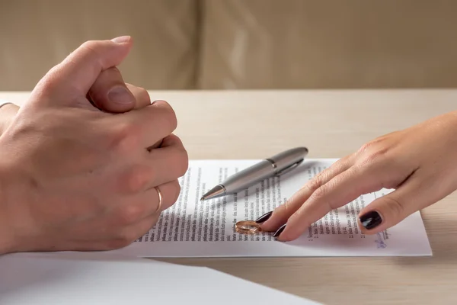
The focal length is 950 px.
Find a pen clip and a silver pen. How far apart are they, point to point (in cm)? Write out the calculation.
Pen clip: pixel (289, 168), depth ≈ 89.1 cm
Silver pen: pixel (259, 172), depth ≈ 86.7 cm
Offset in the image plane ≈ 3.0 cm
Depth offset = 89.1 − 86.7 = 2.4 cm
Total distance = √(offset in the image plane² + depth offset²) = √(3.0² + 2.4²) = 3.8 cm
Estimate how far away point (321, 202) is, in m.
0.783
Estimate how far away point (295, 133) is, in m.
0.987
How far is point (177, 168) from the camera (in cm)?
79.0
